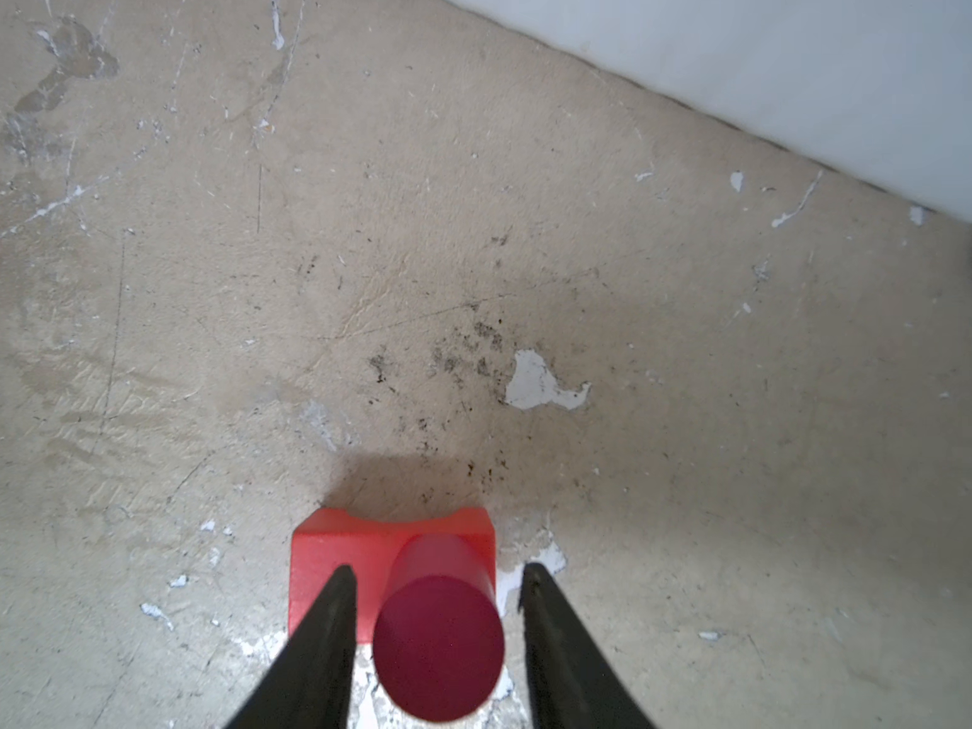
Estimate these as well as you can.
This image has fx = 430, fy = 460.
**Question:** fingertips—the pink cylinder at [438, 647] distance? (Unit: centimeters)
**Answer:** About 1.1 cm.

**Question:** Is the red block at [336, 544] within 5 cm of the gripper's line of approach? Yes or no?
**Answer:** Yes.

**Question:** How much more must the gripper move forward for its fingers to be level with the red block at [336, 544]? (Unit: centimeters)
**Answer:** About 2.5 cm.

